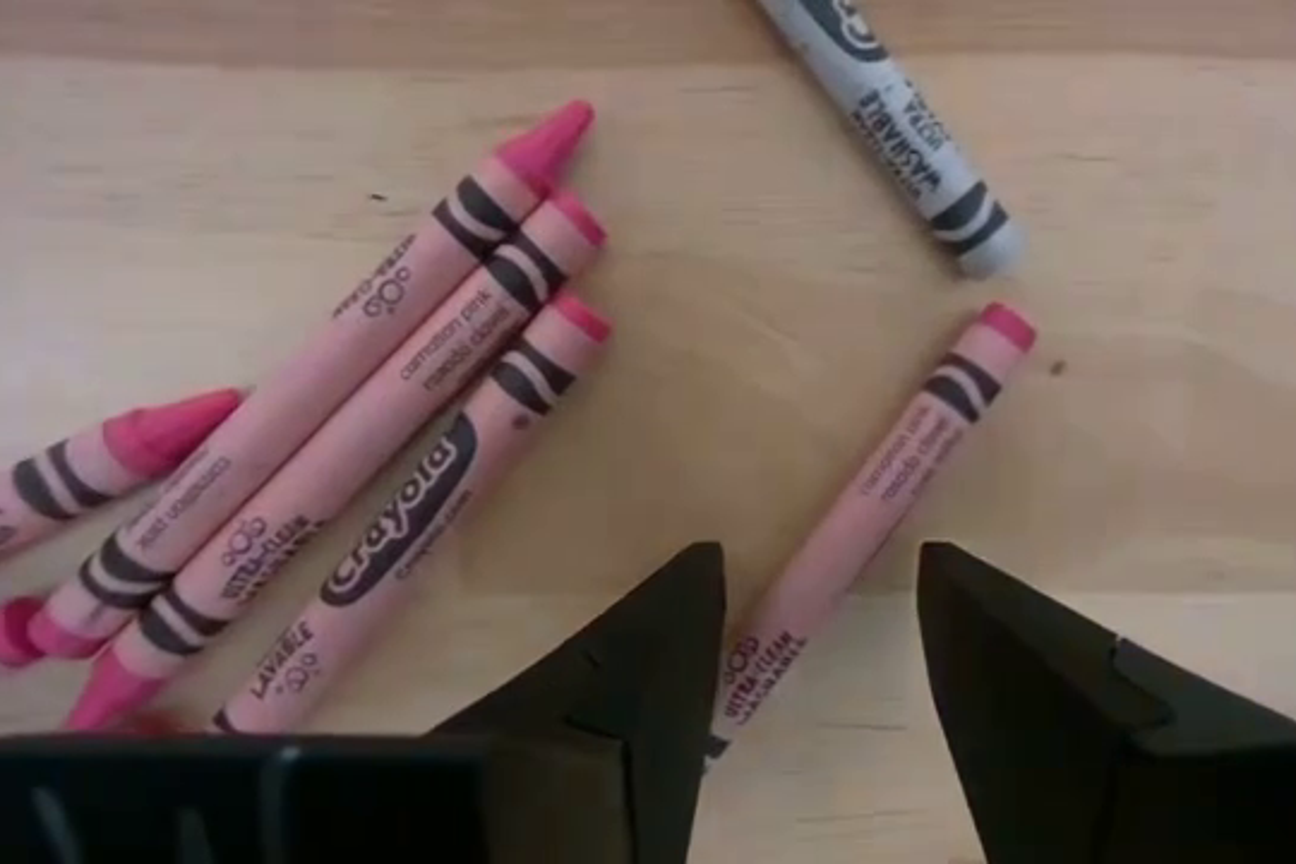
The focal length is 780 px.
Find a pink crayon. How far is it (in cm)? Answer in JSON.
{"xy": [476, 217], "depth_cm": 9.0}
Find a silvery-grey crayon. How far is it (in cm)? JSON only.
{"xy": [886, 109], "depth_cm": 9.6}
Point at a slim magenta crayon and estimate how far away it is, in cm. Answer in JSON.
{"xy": [481, 315], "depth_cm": 9.1}
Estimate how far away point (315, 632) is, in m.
0.094
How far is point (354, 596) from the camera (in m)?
0.094
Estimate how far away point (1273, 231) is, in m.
0.111
